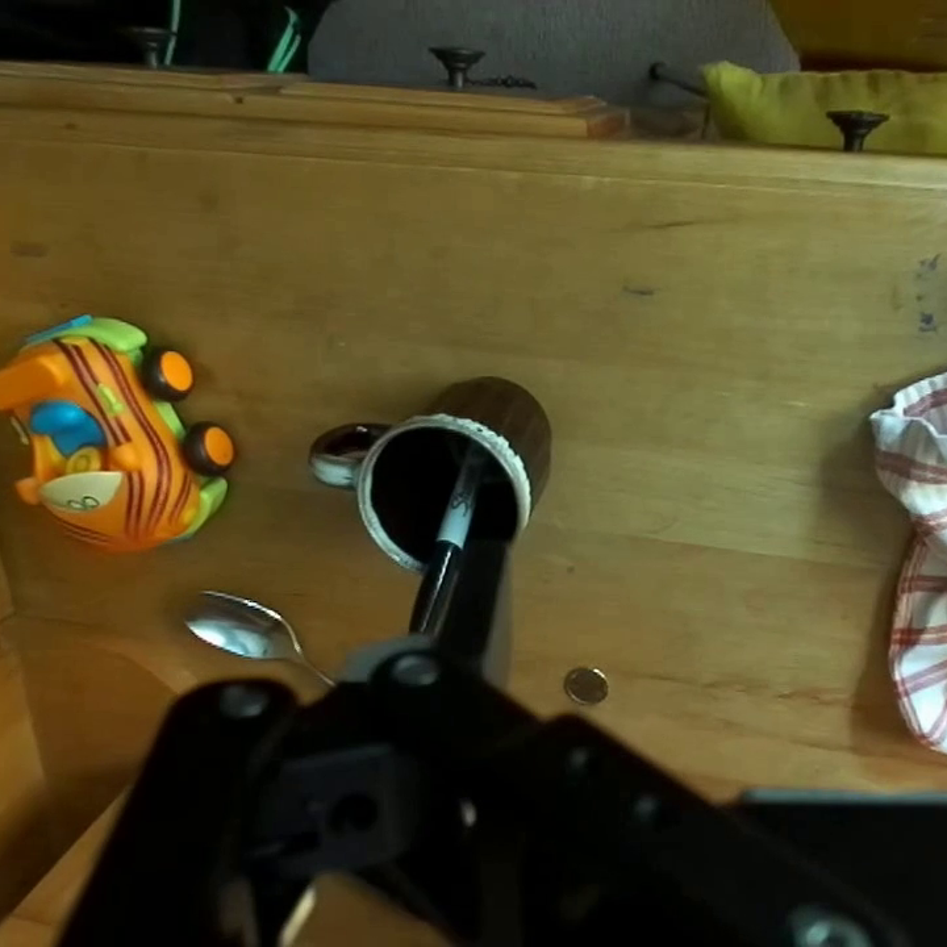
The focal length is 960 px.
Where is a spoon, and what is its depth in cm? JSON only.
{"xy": [236, 622], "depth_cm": 54.6}
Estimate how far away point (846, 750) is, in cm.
52.1
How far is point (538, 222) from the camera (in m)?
0.443
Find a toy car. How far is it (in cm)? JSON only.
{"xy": [130, 468], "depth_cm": 46.9}
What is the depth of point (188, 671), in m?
0.582
